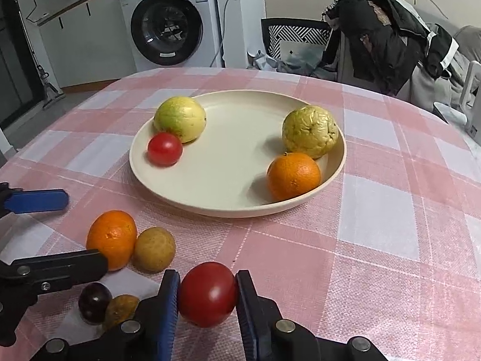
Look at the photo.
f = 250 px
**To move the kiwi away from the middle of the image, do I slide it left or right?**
Left

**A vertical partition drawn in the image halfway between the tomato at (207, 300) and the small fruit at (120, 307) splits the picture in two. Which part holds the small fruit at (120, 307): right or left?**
Left

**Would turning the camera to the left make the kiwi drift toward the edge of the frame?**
No

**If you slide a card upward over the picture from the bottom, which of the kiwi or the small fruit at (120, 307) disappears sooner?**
The small fruit

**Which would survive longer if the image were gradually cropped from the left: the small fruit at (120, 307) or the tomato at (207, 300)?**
The tomato

